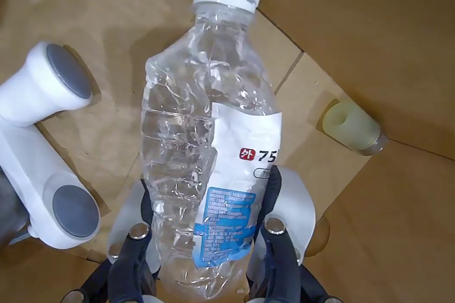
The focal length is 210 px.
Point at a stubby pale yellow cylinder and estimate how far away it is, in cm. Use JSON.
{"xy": [352, 126], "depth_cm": 13.8}
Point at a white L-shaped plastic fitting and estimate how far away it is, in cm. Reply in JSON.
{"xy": [34, 137], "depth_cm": 11.1}
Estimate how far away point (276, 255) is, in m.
0.073
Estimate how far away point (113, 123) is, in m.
0.131
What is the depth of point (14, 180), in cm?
10.3
